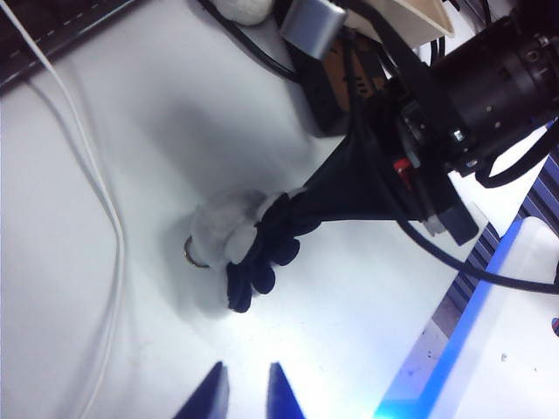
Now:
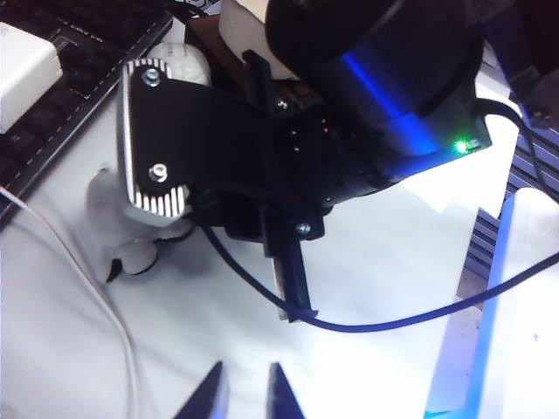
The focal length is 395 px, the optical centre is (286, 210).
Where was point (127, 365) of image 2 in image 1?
[116, 267]
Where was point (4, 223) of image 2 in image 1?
[21, 81]
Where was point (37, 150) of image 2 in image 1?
[77, 13]
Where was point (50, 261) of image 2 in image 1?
[60, 137]
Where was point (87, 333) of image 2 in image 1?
[83, 223]
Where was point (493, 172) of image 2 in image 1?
[511, 192]
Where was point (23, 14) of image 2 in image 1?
out of view
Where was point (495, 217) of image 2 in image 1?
[498, 237]
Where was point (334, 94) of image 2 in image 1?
moved
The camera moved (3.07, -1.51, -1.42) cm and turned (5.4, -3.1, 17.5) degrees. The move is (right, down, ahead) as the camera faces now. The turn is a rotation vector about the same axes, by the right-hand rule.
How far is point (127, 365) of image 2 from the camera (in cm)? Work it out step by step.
In image 1: (116, 267)
Lens distortion: small
With the camera's turn undone = (116, 267) rotated by (-5.4, 3.1, -17.5) degrees = (167, 349)
Parallax in x = 167 − 127 = 40 px
Pixels from centre = 167 − 286 = -119 px
Depth = (focal length × move right − pixels from centre × move ahead) ÷ parallax = (395 × 3.07 − (-119) × (-1.42)) ÷ 40 = (1212.65 − 168.98) ÷ 40 = 1043.67 ÷ 40 = 26.1 cm
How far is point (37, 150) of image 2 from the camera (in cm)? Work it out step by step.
In image 1: (77, 13)
Lens distortion: small
With the camera's turn undone = (77, 13) rotated by (-5.4, 3.1, -17.5) degrees = (69, 125)
Parallax in x = 69 − 37 = 32 px
Pixels from centre = 69 − 286 = -217 px
Depth = (focal length × move right − pixels from centre × move ahead) ÷ parallax = (395 × 3.07 − (-217) × (-1.42)) ÷ 32 = (1212.65 − 308.14) ÷ 32 = 904.51 ÷ 32 = 28.3 cm
